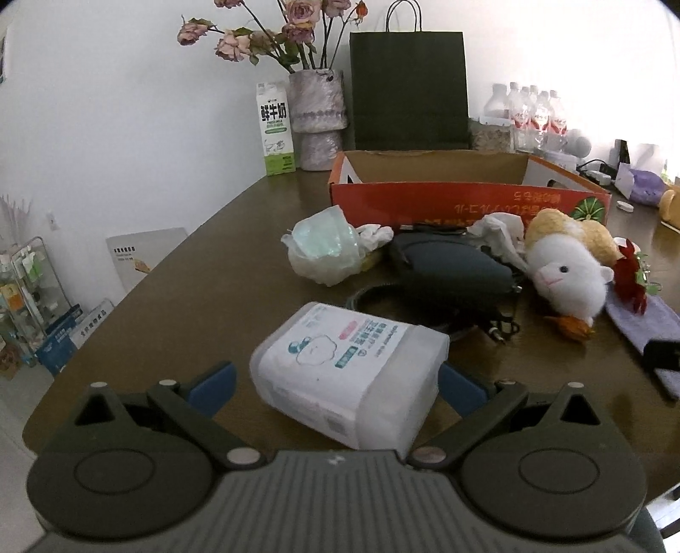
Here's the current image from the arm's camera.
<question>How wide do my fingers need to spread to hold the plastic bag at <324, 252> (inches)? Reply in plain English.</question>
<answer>The plastic bag at <324, 252> has a width of 2.2 in.</answer>
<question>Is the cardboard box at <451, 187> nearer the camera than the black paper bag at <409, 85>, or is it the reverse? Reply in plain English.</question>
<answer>Depth-wise, of the cardboard box at <451, 187> and the black paper bag at <409, 85>, the nearer is the cardboard box.</answer>
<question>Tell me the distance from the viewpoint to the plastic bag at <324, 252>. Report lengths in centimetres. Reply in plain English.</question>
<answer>Relative to the camera, the plastic bag at <324, 252> sits at a depth of 23.5 cm.</answer>
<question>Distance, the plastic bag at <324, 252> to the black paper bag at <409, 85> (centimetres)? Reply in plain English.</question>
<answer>Going straight from the plastic bag at <324, 252> to the black paper bag at <409, 85> covers 55.1 cm.</answer>
